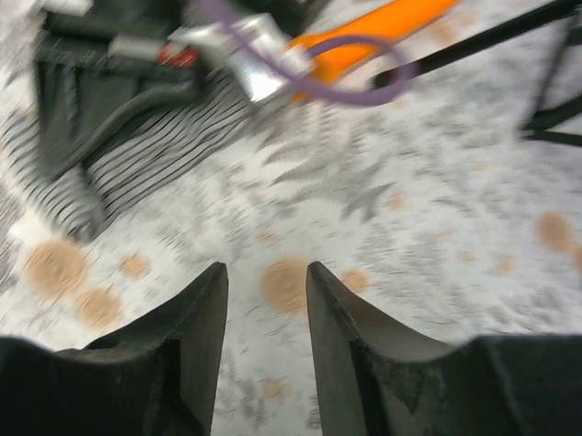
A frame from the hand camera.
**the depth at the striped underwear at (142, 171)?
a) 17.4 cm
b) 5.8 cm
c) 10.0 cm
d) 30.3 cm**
d) 30.3 cm

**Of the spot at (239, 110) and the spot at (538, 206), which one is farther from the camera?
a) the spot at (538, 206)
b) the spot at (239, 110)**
a) the spot at (538, 206)

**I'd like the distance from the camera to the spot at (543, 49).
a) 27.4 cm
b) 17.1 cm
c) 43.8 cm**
c) 43.8 cm

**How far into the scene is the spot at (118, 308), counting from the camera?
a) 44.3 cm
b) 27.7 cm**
b) 27.7 cm

